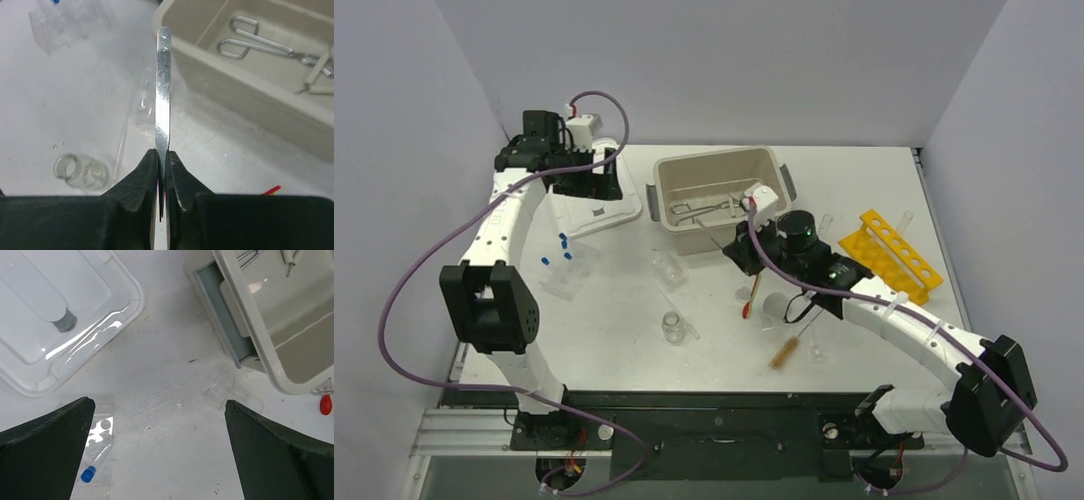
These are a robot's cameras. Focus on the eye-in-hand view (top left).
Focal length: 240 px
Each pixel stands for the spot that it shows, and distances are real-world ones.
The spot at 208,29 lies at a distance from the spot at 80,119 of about 253 millimeters.
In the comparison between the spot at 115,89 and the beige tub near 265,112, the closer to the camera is the beige tub near 265,112.
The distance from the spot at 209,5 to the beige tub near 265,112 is 173 millimeters.
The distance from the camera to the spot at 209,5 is 339 millimeters.
